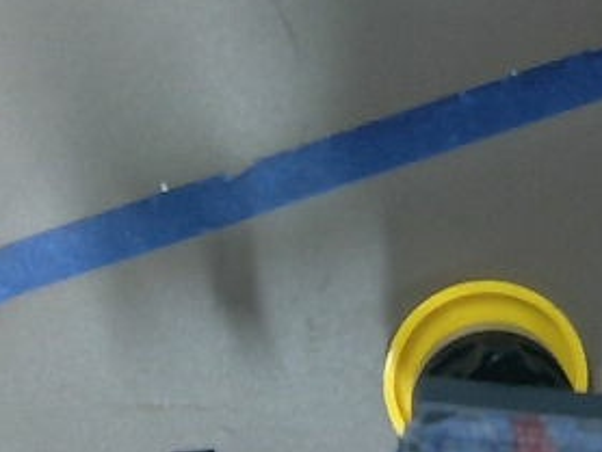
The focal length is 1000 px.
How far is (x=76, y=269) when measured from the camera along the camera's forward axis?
20.0 cm

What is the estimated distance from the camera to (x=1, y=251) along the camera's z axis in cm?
20.1

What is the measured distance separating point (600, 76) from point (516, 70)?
0.053 feet

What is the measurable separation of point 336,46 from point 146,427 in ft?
0.273

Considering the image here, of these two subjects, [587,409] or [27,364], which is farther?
[27,364]

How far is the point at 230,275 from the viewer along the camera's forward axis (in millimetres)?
198

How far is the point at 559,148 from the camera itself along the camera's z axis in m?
0.187

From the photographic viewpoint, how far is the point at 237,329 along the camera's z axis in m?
0.200

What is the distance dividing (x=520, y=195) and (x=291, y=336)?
5.2 centimetres

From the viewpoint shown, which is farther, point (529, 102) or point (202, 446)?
point (202, 446)

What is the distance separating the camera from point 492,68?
0.607 ft

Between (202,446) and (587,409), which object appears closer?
(587,409)

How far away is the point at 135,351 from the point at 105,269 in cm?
1.7

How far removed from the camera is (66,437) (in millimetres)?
208

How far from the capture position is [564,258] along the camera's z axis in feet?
0.629

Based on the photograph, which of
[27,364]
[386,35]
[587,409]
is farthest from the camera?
[27,364]

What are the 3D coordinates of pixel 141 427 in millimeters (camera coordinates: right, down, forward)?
(-30, 39, 206)

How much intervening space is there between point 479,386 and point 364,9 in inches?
2.89

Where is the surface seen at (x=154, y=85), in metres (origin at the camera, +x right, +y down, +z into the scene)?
(-0.027, -0.027, 0.191)

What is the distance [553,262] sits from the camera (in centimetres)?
19.2

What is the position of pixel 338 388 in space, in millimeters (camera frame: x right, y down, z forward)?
(8, 31, 201)

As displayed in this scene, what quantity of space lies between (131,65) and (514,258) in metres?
0.081

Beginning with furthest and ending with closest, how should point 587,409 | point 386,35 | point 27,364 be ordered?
point 27,364 → point 386,35 → point 587,409
